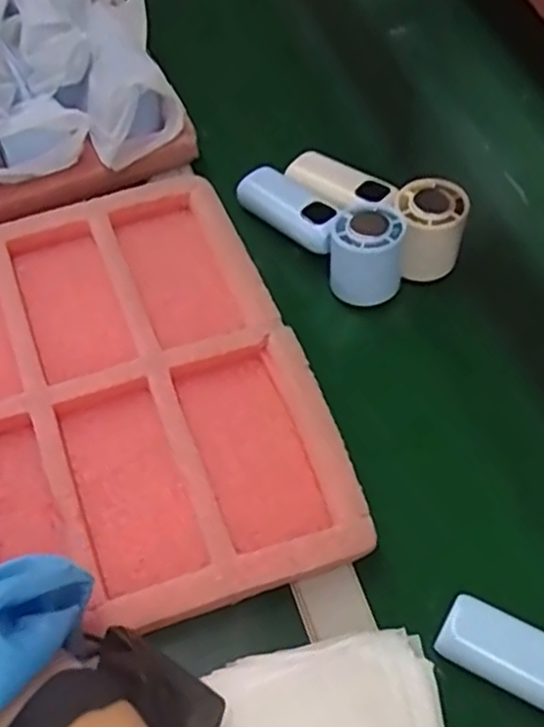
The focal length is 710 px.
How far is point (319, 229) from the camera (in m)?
0.53
